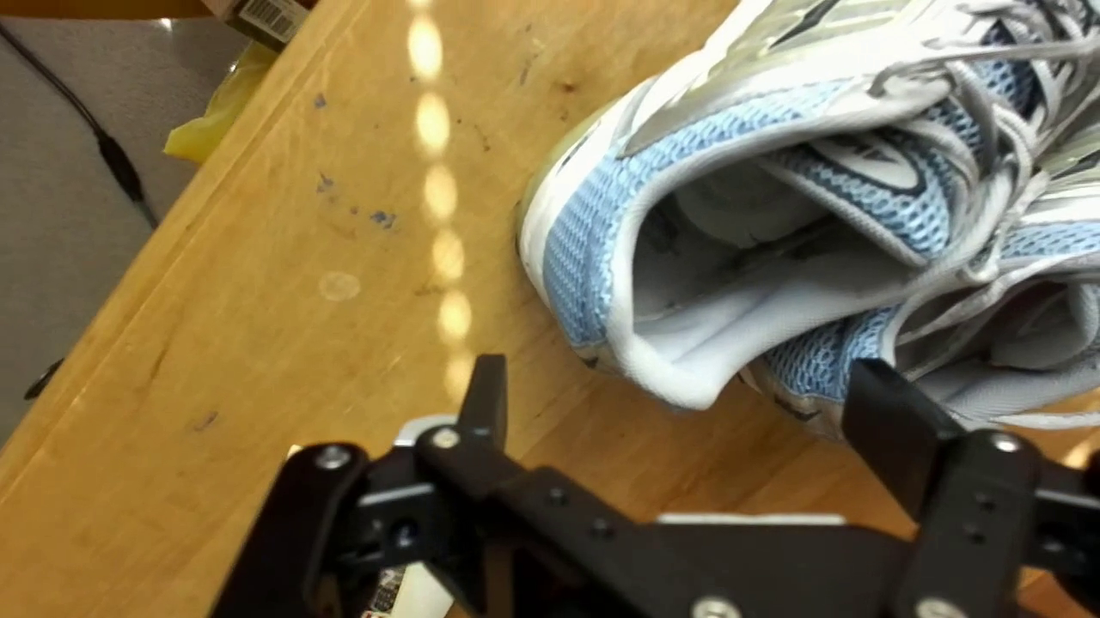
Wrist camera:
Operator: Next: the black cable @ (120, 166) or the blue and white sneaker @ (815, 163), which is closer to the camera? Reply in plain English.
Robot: Looks like the blue and white sneaker.
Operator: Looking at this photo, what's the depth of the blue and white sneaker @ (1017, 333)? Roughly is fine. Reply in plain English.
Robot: Somewhere near 22 cm.
